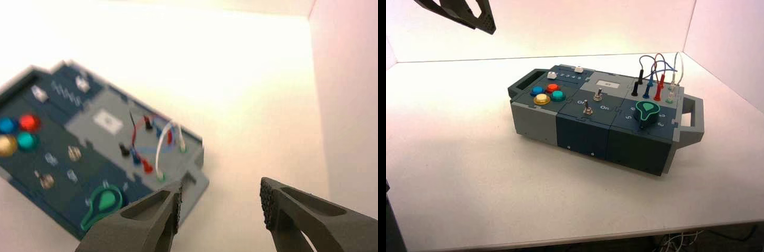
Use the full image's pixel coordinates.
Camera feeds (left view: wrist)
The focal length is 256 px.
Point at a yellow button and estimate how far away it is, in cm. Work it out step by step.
Location: (4, 146)
Edge pixels: (4, 135), (4, 157)
Size in pixels = 157 − 135 = 22 px
True size ≈ 3.4 cm
Distance from the camera = focal length × true size ÷ size in pixels = 256 × 3.4 ÷ 22 = 39.6 cm
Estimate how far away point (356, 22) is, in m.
0.438
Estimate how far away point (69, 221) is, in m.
0.349
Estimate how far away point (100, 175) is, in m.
0.380
